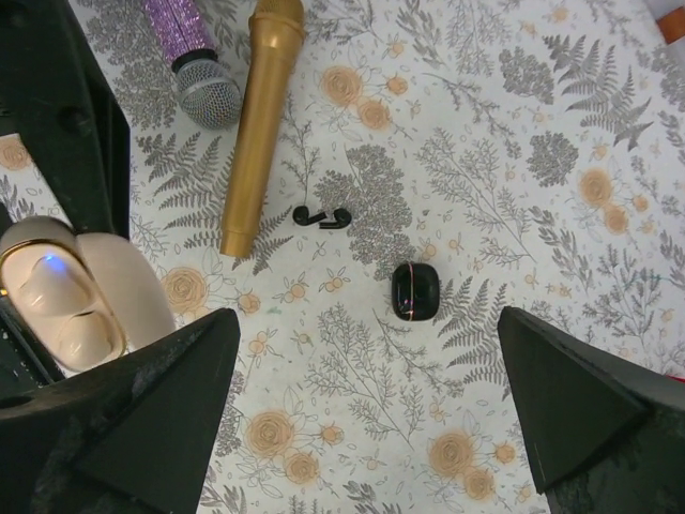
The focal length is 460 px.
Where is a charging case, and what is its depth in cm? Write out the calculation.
Pixel: (80, 286)
Edges: (29, 326), (134, 247)
Span in pixels = sqrt((134 - 29)**2 + (326 - 247)**2) = 131 px
True span ~ 4.0 cm
Distance = focal length * true span / span in pixels = 460 * 4.0 / 131 = 14.0 cm
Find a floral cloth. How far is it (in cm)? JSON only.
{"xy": [497, 122], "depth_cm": 47.4}
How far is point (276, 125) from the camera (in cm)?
40.1
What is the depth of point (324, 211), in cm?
43.0
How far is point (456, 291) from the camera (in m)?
0.452
